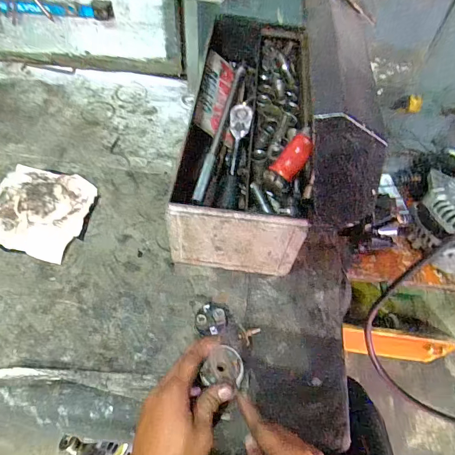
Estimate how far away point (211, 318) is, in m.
0.490
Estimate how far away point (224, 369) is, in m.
0.404
